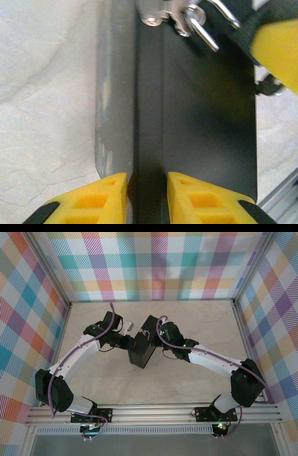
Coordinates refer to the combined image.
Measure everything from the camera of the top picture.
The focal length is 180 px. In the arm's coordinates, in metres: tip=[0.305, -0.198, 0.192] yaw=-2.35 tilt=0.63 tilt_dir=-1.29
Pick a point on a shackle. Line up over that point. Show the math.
Shackle: at (205, 35)
Spot straight below the gripper: (147, 181)
Offset right in the image: about 0.032 m
Offset up in the image: about 0.078 m
Image right, in the arm's axes = (cos(yaw), sin(yaw)) = (cos(-2.35), sin(-2.35)) = (-0.703, -0.711)
Image up, in the arm's axes = (-sin(yaw), cos(yaw)) = (0.711, -0.703)
Move = offset right * image right + offset up * image up = 0.032 * (-0.703, -0.711) + 0.078 * (0.711, -0.703) = (0.033, -0.078) m
Goal = tip + move = (0.305, -0.198) + (0.033, -0.078) = (0.338, -0.276) m
Length of the move = sqrt(0.033^2 + (-0.078)^2) = 0.085 m
Lined up before moving (within 0.02 m)? 0.085 >= 0.02, so no
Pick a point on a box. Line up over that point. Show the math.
Box: at (149, 116)
Spot straight below the gripper: (147, 181)
Offset right in the image: about -0.001 m
Offset up in the image: about 0.032 m
Image right, in the arm's axes = (cos(yaw), sin(yaw)) = (cos(-2.35), sin(-2.35)) = (-0.703, -0.711)
Image up, in the arm's axes = (-sin(yaw), cos(yaw)) = (0.711, -0.703)
Move = offset right * image right + offset up * image up = -0.001 * (-0.703, -0.711) + 0.032 * (0.711, -0.703) = (0.023, -0.022) m
Goal = tip + move = (0.305, -0.198) + (0.023, -0.022) = (0.328, -0.220) m
Length of the move = sqrt(0.023^2 + (-0.022)^2) = 0.032 m
Lined up before moving (within 0.02 m)? 0.032 >= 0.02, so no
